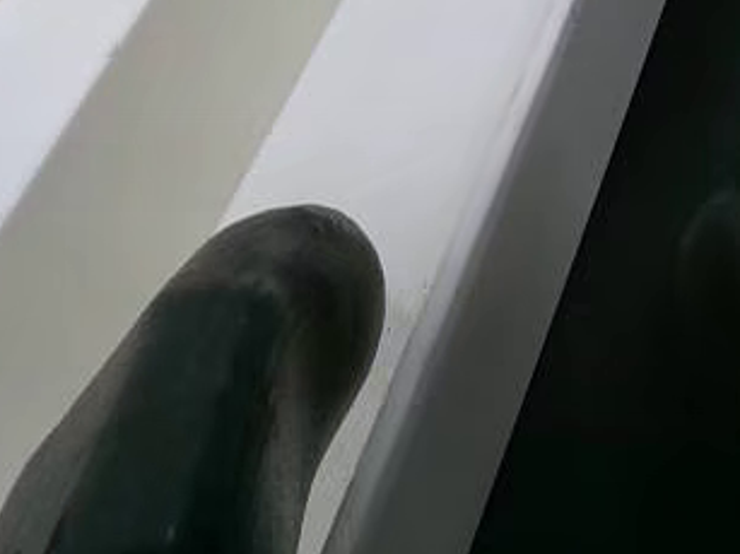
Report the depth value at the surface at 403,478. Round it.
=> roughly 9 cm
Report the depth value at the surface at 406,535. Round it.
=> roughly 9 cm
Report the depth value at the surface at 444,278. Round it.
=> roughly 10 cm
Report the depth value at the surface at 239,179. Round it.
=> roughly 15 cm
Report the depth value at the surface at 685,258. Round it.
=> roughly 9 cm
Report the depth value at the surface at 705,54. Round it.
=> roughly 13 cm
